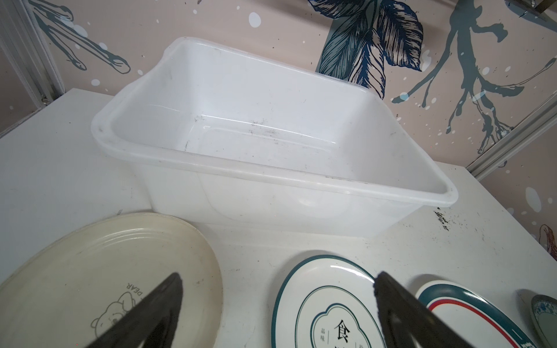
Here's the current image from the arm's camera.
Input: If you swept your gaze across the photo from one side edge to the other, which edge, right or left, should you start from to reach the blue-green patterned plate at (468, 314) as early as possible?
Output: Right.
Input: From the camera's own point of view, is the white plate at (74, 289) toward its right or left?
Output: Left.
